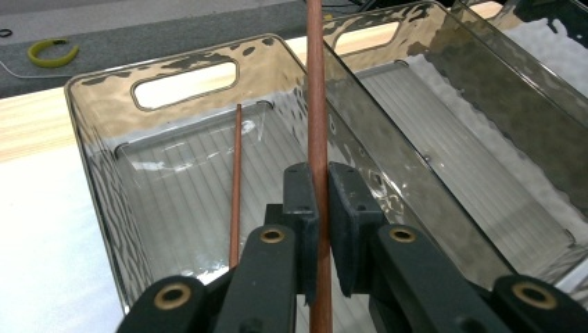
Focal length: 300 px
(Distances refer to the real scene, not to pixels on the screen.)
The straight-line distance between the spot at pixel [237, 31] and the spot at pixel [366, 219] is 1501 mm.
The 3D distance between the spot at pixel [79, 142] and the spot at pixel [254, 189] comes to 125 mm.
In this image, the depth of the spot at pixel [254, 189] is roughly 251 mm.
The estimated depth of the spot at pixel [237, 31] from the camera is 1401 mm.
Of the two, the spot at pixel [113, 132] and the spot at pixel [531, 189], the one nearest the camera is the spot at pixel [113, 132].
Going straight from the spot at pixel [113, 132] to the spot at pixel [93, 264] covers 103 mm.
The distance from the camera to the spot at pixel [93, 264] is 205 mm.
